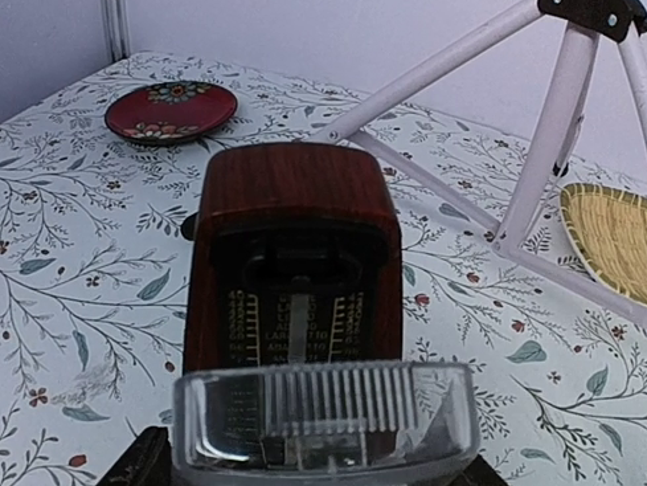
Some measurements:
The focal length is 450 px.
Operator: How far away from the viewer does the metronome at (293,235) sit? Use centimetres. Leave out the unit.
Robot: 8.4
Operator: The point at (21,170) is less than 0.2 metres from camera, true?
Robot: Nope.
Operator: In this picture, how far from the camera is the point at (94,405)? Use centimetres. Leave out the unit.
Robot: 23.9
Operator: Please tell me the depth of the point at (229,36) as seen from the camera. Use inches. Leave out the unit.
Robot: 24.6
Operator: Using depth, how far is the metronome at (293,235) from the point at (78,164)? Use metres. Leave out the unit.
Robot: 0.432
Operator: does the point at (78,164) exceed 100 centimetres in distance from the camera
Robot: Nope.
